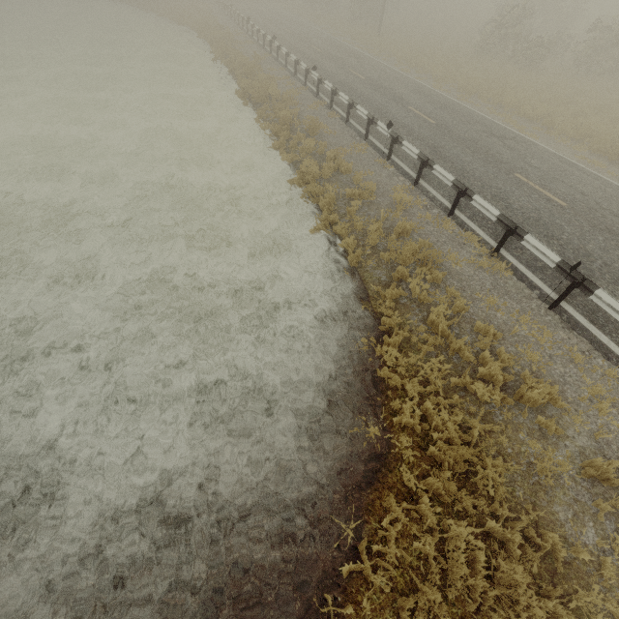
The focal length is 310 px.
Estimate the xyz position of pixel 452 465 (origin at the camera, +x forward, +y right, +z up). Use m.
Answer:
(5.14, 2.37, -2.60)

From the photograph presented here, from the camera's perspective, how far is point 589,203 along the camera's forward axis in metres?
10.3

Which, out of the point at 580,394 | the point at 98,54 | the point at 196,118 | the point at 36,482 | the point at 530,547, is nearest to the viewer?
the point at 530,547

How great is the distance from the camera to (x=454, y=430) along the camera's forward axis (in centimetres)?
518

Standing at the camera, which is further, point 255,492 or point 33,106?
point 33,106

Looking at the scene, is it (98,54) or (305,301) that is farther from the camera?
(98,54)

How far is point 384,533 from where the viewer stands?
4367 mm

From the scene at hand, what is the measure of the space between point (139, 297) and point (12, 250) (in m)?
4.43

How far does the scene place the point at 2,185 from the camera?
35.8ft

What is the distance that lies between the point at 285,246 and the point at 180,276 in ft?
10.1

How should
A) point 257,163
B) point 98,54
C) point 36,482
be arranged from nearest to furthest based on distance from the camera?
point 36,482 < point 257,163 < point 98,54

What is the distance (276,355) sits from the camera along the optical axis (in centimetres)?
666

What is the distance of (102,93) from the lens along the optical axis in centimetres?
1764

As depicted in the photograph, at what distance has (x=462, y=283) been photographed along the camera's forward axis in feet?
25.8

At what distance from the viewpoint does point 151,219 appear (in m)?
9.96

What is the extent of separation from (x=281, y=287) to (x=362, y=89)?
15626 millimetres

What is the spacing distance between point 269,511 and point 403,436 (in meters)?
2.51

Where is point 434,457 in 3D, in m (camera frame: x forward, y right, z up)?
(5.27, 2.13, -2.53)

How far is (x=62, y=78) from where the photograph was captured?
19203mm
